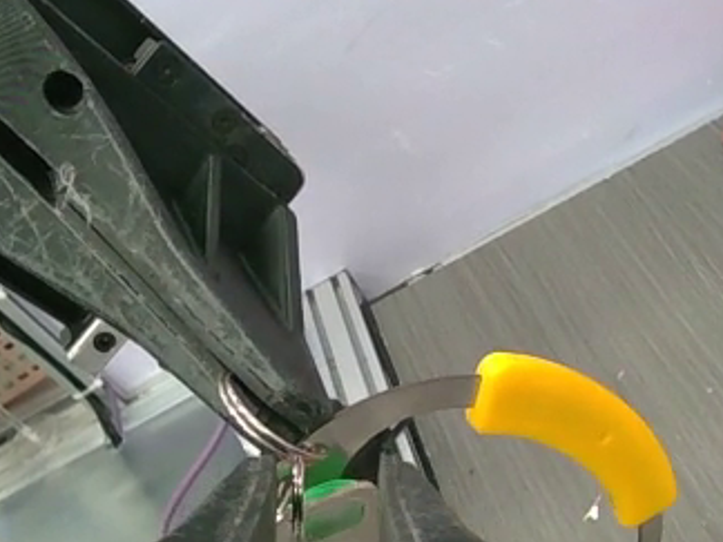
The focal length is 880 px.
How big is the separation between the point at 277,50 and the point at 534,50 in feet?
0.769

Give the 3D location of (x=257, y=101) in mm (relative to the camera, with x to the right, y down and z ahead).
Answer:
(-92, -148, 795)

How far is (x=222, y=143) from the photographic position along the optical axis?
212mm

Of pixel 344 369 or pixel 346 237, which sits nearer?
pixel 344 369

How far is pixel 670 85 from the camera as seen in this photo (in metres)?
0.876

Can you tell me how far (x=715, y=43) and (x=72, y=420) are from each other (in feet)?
2.514

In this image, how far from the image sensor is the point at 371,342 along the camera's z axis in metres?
0.832

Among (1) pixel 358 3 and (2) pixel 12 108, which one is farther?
(1) pixel 358 3

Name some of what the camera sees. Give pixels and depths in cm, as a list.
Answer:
- green key (335,509): 17.4 cm

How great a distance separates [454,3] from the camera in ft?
2.575

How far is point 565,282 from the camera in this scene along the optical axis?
783 millimetres

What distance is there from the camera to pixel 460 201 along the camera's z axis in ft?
2.964

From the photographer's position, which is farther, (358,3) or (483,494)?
(358,3)

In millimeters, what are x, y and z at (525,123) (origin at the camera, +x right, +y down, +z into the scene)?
(157, -139, 867)

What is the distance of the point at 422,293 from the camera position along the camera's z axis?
2.809ft

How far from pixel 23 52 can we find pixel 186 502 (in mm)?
688

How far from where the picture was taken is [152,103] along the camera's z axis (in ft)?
0.665

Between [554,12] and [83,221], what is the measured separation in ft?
2.321
